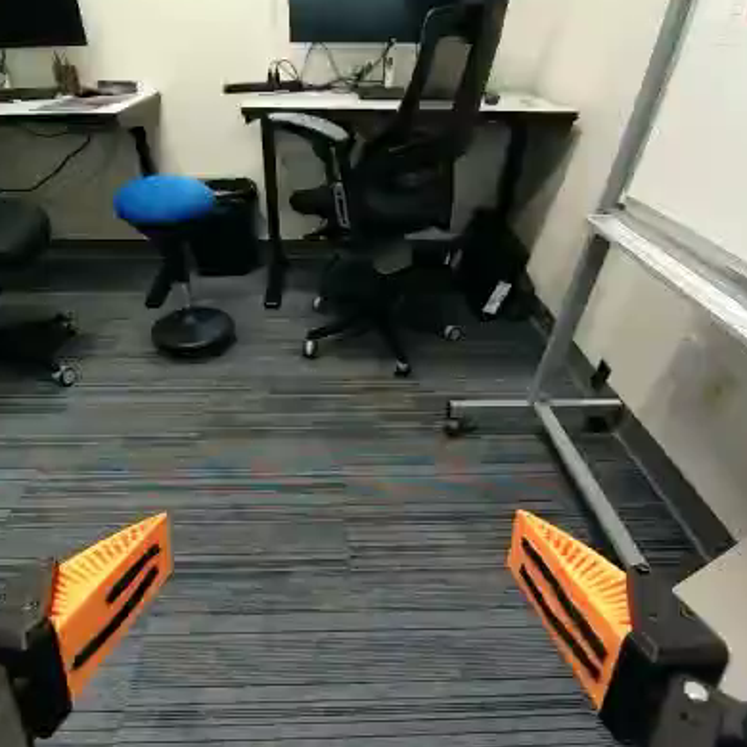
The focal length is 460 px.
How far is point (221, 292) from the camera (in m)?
2.193
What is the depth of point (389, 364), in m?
1.753
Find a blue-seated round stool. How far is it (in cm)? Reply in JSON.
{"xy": [161, 205], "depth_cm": 137.1}
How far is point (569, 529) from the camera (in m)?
1.182
